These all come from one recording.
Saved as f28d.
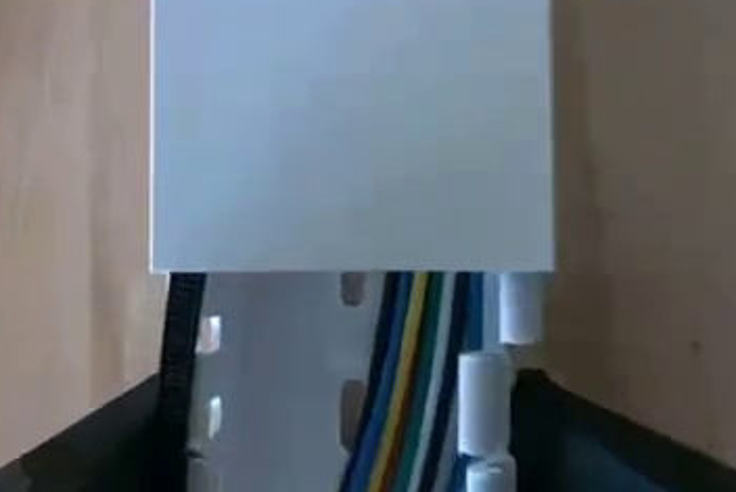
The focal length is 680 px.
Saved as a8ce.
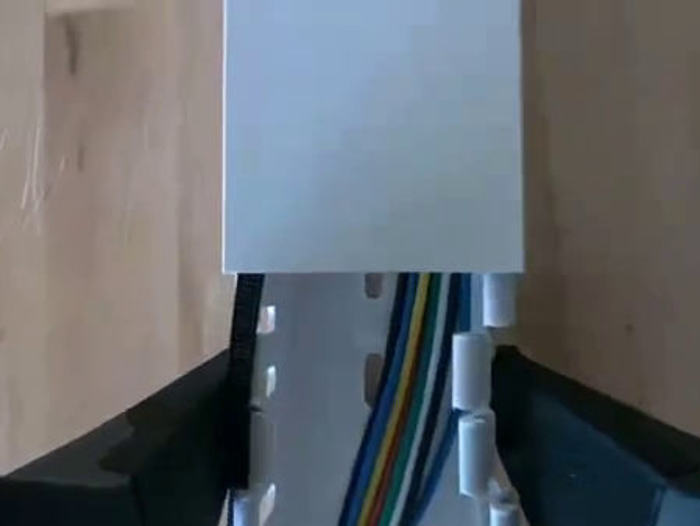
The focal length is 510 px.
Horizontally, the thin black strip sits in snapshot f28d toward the left.
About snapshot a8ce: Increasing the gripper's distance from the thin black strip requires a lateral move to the right.
